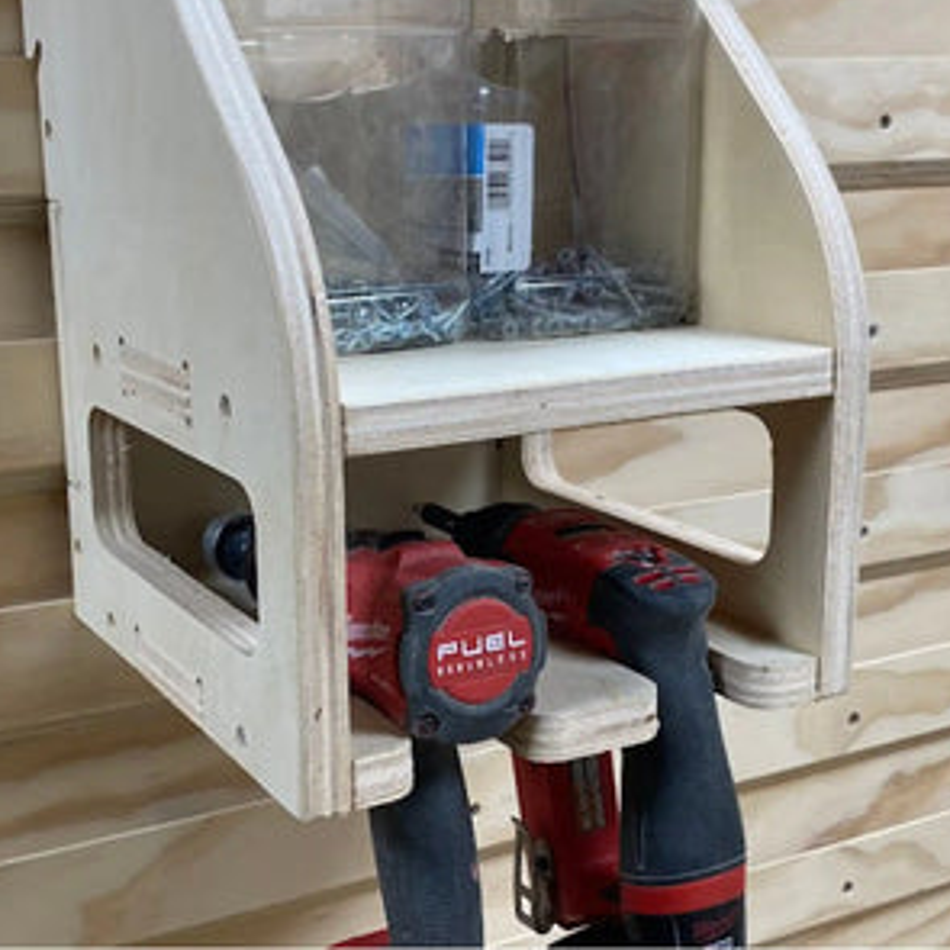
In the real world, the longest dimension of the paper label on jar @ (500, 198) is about 58 millimetres.
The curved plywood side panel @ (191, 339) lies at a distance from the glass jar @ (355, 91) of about 156 millimetres.
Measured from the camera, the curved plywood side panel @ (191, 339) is 850 millimetres away.
